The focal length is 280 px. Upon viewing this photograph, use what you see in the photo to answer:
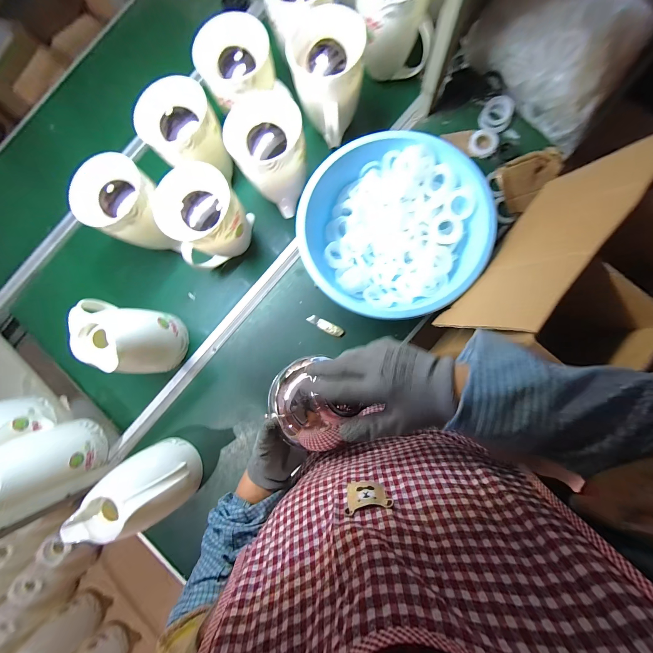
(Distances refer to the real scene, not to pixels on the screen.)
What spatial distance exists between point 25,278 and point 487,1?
1274 millimetres

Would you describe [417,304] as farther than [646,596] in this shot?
Yes

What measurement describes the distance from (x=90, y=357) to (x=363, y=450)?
53.7 cm

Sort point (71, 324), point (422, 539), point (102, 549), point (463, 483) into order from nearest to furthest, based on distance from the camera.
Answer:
point (422, 539), point (463, 483), point (71, 324), point (102, 549)

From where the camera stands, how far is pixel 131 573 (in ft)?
3.699

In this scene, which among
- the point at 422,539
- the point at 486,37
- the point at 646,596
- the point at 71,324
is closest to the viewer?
the point at 646,596

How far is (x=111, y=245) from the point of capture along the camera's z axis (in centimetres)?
72.2

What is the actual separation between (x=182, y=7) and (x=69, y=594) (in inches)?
80.58

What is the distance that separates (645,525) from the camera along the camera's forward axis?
0.190 m

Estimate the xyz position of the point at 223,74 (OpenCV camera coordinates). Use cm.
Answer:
(-22.2, -54.5, 59.5)

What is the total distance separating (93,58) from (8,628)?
1.824m

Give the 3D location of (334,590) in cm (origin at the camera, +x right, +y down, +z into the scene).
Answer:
(0.6, 19.2, 20.0)

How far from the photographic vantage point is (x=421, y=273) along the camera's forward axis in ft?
1.874

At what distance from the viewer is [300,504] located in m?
0.294

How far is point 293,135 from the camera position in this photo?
0.570m

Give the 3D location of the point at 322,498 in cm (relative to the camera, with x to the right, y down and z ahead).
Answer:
(-0.4, 17.8, 28.5)

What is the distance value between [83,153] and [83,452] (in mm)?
957

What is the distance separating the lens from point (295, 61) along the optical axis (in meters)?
0.559

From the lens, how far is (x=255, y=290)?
696mm

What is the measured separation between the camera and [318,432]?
1.176 ft

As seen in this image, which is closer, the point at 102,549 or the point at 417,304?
the point at 417,304

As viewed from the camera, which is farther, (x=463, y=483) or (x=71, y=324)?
(x=71, y=324)

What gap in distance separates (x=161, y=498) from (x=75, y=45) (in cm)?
201.5
